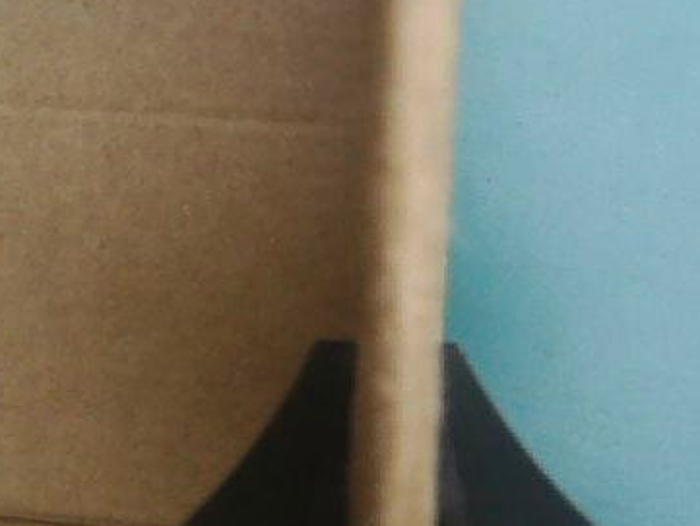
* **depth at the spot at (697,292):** 10 in
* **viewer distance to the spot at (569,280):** 10 in
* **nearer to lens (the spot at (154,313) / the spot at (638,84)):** the spot at (154,313)
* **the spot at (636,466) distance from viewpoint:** 10 in
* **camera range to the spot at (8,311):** 7 in
